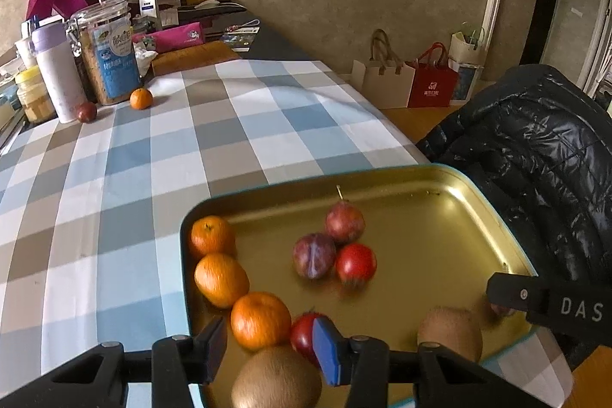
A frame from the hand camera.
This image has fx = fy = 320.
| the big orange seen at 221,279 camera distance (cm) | 23 |
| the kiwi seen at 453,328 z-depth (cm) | 19 |
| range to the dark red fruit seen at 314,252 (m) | 0.25 |
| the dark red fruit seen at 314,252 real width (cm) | 3 |
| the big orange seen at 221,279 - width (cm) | 4 |
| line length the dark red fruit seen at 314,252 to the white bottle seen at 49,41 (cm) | 53 |
